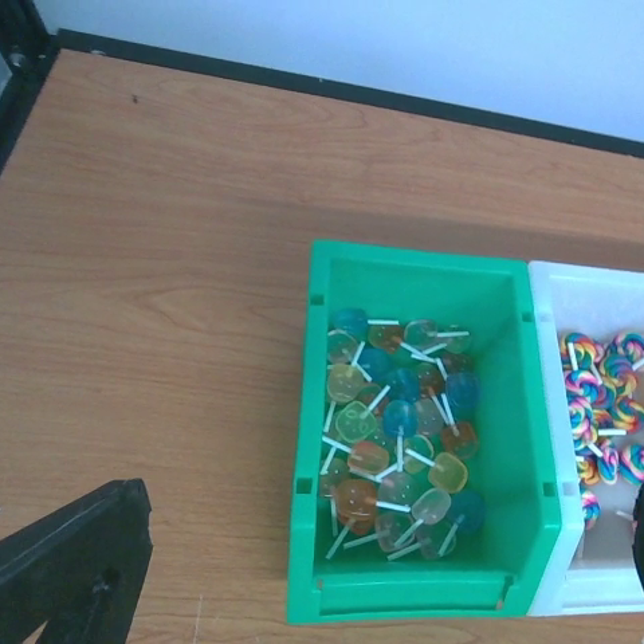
**Question:** To move the green bin at (x=491, y=576) to the centre of the picture, should it be slid left or right?
**Answer:** left

**Question:** Which border of the image, right or left, is nearer to the green bin at (x=491, y=576)?
**Answer:** right

